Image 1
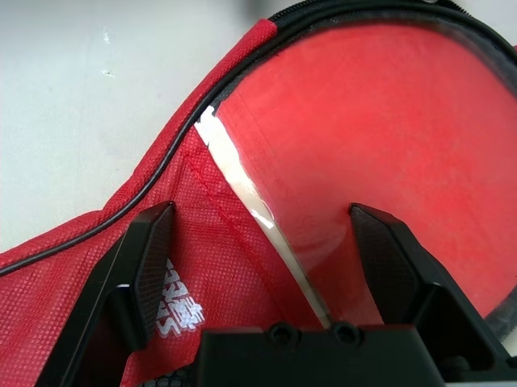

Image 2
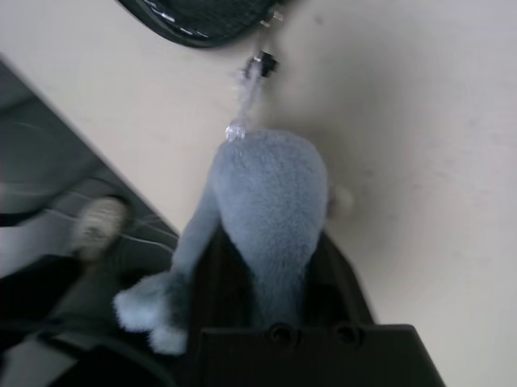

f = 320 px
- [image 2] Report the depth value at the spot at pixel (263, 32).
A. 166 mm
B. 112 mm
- A
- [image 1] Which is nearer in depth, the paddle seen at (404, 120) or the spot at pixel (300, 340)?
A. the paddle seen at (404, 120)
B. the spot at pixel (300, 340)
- B
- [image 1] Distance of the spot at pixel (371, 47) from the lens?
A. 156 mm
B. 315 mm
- A
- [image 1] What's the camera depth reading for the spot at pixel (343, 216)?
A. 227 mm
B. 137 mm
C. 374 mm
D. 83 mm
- B
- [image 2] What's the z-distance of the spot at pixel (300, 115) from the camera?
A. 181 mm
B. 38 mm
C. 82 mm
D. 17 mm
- A
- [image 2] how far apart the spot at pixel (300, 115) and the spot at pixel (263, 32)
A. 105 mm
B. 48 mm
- B
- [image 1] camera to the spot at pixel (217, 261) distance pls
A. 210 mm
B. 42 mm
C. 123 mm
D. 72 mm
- C
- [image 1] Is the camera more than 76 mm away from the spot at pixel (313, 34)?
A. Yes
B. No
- A
